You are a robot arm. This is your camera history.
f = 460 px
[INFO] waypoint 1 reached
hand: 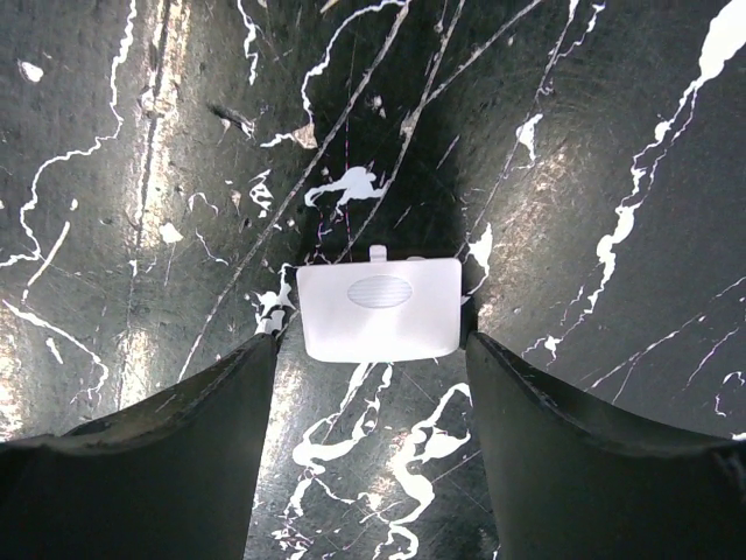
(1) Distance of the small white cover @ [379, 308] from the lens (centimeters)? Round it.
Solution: 14
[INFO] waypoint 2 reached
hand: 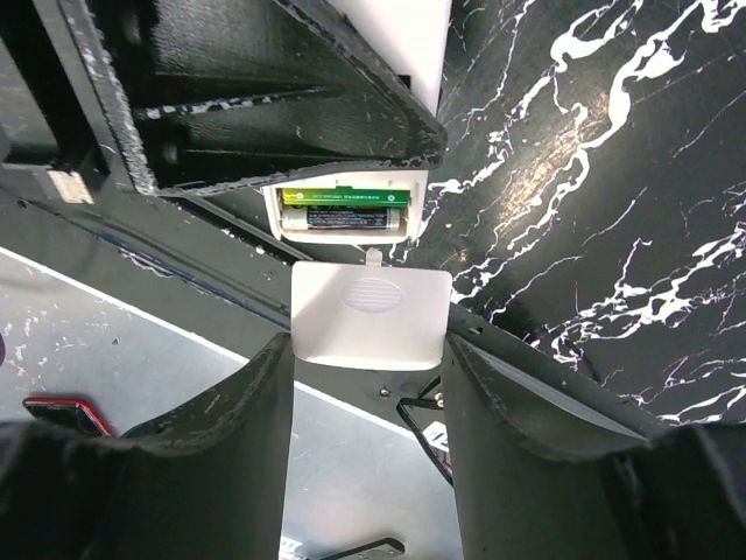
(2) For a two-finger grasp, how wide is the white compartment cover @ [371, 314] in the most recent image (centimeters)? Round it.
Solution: 5
